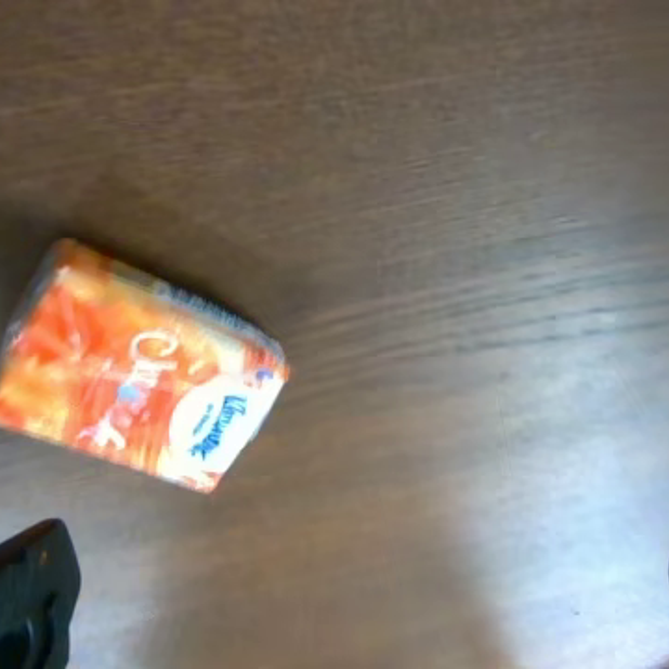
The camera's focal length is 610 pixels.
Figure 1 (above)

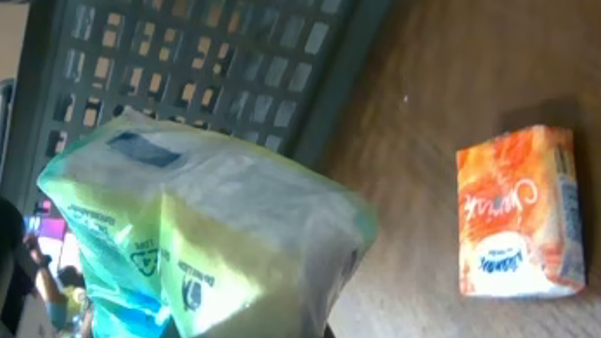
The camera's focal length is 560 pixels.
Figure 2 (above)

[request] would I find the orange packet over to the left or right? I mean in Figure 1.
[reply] left
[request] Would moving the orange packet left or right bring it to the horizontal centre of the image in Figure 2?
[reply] left
